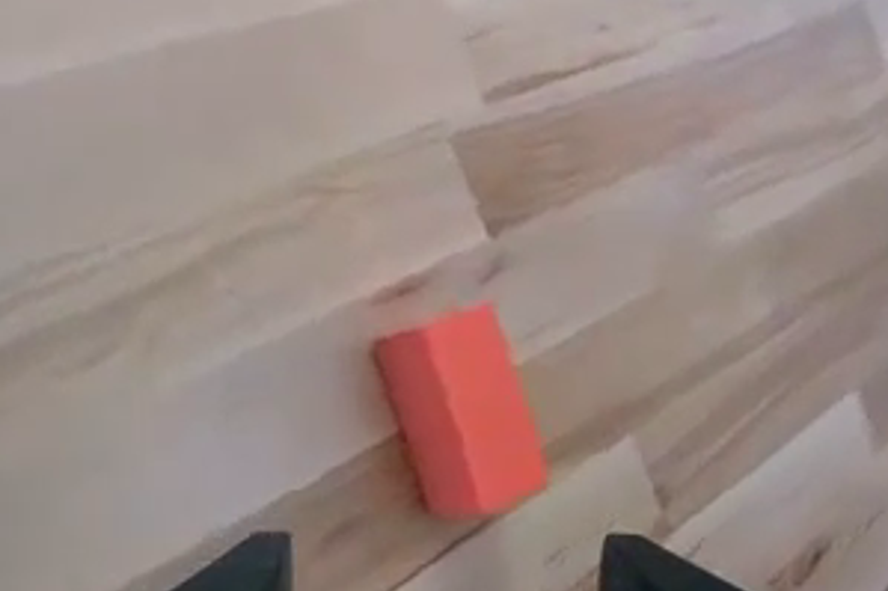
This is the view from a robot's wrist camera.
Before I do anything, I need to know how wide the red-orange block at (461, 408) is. 4.2 centimetres wide.
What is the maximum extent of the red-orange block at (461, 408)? Approximately 6.4 centimetres.
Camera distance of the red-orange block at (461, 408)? Looks like 29.0 centimetres.
